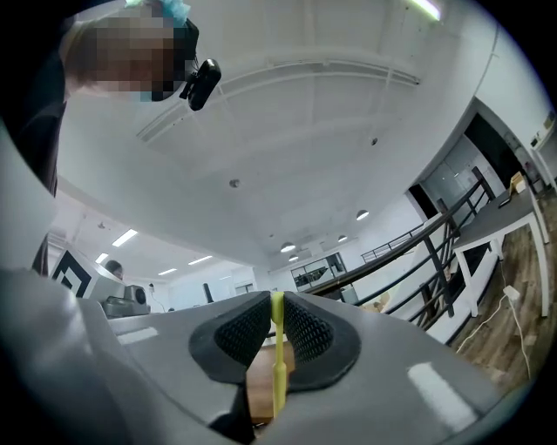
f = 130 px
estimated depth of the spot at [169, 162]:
1.79 metres
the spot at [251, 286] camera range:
5.13 metres
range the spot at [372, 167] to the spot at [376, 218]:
2.51 metres
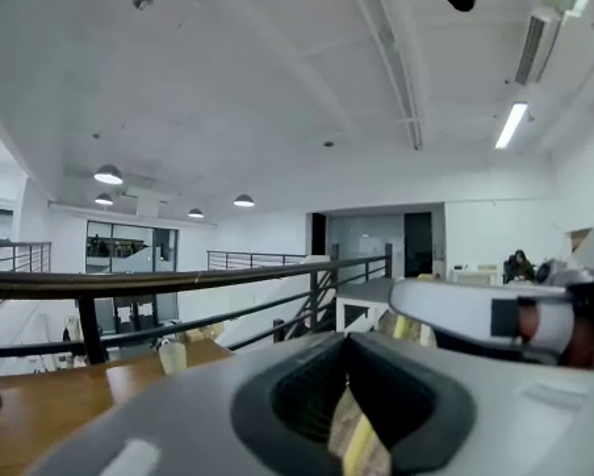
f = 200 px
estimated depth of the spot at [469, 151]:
2.86 metres
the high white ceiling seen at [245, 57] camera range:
2.03 metres
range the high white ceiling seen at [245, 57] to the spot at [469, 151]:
4.32 metres
